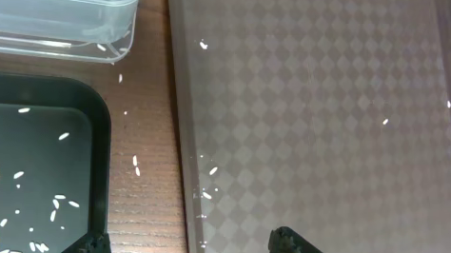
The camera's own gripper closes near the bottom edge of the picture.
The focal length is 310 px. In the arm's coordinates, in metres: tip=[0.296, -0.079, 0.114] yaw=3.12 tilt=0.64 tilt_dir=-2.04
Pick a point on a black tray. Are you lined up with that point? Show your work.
Black tray: at (12, 143)
Where the gripper would land if it went straight down: (130, 202)
Offset right in the image ≈ -0.075 m
Offset up in the image ≈ 0.038 m
Image right, in the arm's axes = (cos(yaw), sin(yaw)) = (cos(3.12), sin(3.12)) = (-1.000, 0.022)
Image up, in the arm's axes = (-sin(yaw), cos(yaw)) = (-0.022, -1.000)
Move = offset right * image right + offset up * image up = -0.075 * (-1.000, 0.022) + 0.038 * (-0.022, -1.000) = (0.074, -0.040) m
Target = tip + move = (0.296, -0.079) + (0.074, -0.040) = (0.370, -0.119) m
Distance to move = sqrt(0.074^2 + (-0.040)^2) = 0.084 m
Lined up (within 0.02 m)? 0.084 >= 0.02, so no
